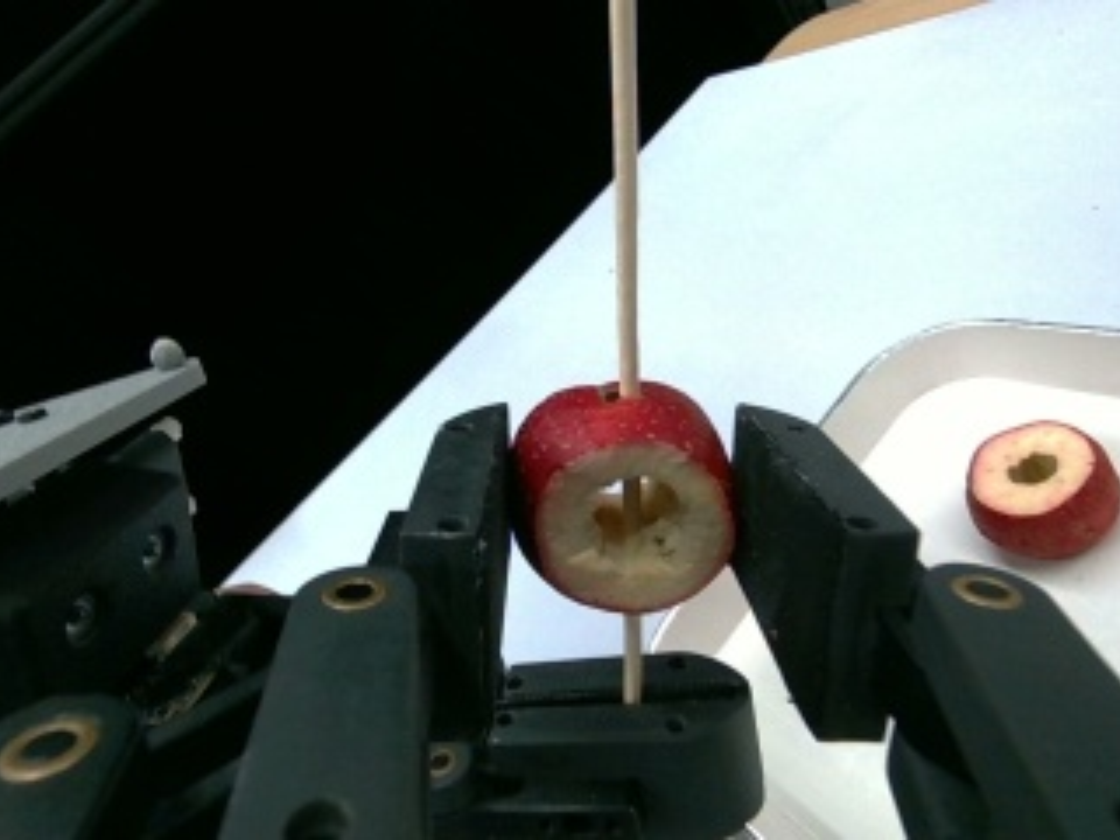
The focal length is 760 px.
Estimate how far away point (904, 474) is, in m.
0.220
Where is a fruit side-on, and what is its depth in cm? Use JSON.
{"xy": [624, 533], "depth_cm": 8.4}
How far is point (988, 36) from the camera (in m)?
0.358
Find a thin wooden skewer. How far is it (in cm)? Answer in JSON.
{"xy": [624, 36], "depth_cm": 10.0}
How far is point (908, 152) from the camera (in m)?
0.336
